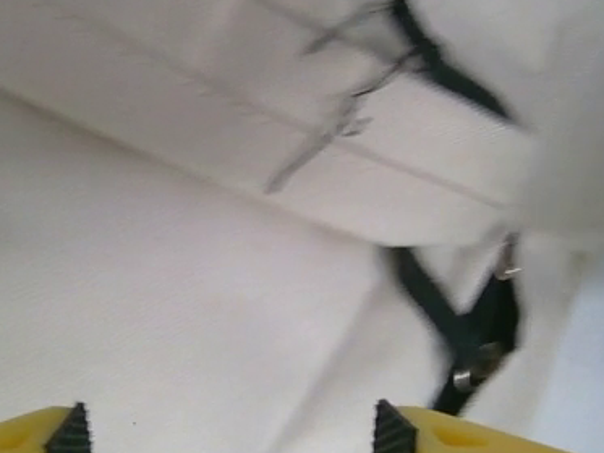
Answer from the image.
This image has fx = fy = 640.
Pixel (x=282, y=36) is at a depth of 128 millimetres.
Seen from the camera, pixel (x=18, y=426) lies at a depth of 81 millimetres.
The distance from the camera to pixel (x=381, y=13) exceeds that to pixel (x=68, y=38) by 32 millimetres.
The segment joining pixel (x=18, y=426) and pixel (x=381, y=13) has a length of 107 millimetres.
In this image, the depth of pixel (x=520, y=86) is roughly 179 millimetres.
